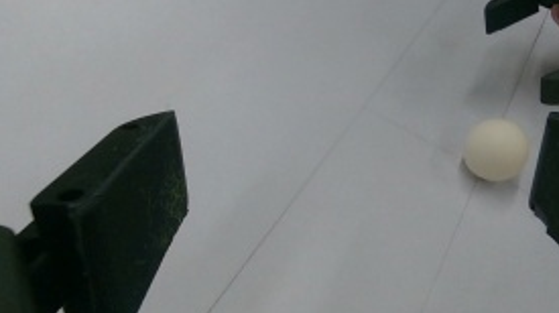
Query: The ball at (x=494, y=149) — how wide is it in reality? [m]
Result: 0.040 m.
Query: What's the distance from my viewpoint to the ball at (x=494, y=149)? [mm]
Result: 271 mm.
